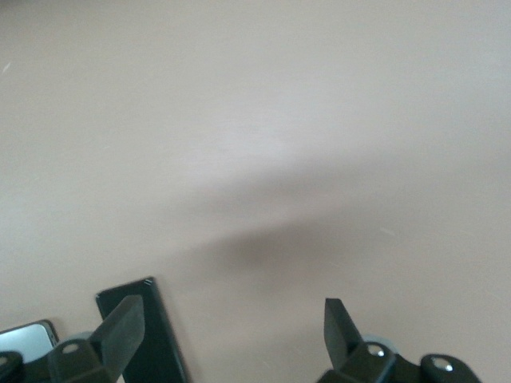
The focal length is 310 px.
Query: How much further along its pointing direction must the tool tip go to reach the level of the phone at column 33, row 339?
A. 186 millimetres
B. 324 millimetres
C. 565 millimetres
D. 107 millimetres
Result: A
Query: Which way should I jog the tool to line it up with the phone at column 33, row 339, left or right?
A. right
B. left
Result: B
